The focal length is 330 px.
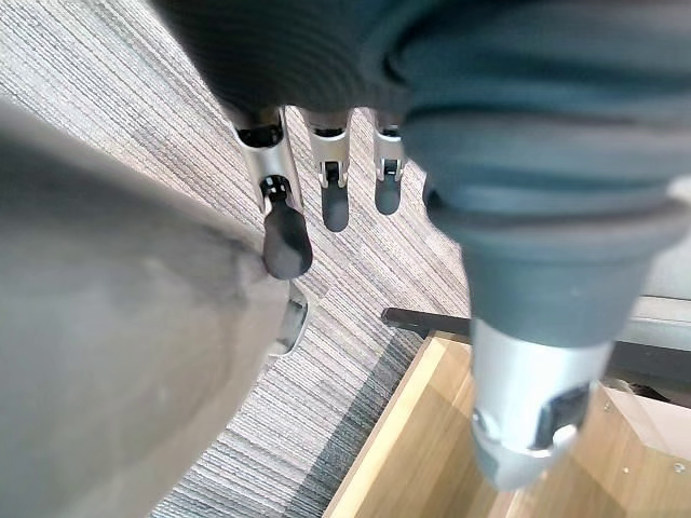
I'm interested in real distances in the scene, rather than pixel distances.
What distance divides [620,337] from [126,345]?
0.705 meters

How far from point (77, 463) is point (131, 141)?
0.402 meters

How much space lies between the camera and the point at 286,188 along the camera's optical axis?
4.48 inches

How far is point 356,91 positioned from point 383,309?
474mm

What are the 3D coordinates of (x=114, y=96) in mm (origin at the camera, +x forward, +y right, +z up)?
(361, -267, 190)

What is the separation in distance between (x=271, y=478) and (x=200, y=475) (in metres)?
0.091

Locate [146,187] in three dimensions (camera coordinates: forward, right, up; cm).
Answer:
(7.9, -5.1, 2.0)

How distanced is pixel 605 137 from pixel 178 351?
96mm

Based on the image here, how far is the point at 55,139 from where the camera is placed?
0.072 m

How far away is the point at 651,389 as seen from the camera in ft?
0.824

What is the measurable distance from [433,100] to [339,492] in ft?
1.474

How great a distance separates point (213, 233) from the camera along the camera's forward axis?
97 mm

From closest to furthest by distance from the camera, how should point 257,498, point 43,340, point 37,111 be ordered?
1. point 43,340
2. point 37,111
3. point 257,498

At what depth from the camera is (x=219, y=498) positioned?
40.1cm

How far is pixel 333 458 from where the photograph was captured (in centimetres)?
47.6

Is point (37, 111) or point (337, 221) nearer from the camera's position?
point (337, 221)

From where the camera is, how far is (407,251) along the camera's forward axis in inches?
21.74

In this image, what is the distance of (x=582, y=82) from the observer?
0.117 feet

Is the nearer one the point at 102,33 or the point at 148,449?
the point at 148,449

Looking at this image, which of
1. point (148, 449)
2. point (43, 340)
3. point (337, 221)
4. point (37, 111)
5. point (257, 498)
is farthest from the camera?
point (257, 498)

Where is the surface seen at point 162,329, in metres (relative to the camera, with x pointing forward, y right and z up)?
(0.081, -0.048, -0.015)

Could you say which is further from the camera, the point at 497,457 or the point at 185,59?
the point at 185,59

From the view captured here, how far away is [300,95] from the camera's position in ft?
0.232
